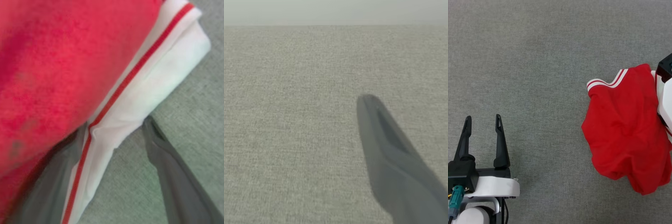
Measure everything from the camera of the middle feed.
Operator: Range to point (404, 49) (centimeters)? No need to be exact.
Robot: Approx. 34 cm.
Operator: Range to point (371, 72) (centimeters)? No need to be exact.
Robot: Approx. 30 cm.
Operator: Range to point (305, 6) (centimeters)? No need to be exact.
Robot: Approx. 59 cm.
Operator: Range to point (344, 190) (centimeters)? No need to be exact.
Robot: Approx. 21 cm.
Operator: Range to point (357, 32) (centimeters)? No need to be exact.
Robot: Approx. 38 cm.
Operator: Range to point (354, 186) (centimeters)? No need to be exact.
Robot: Approx. 21 cm.
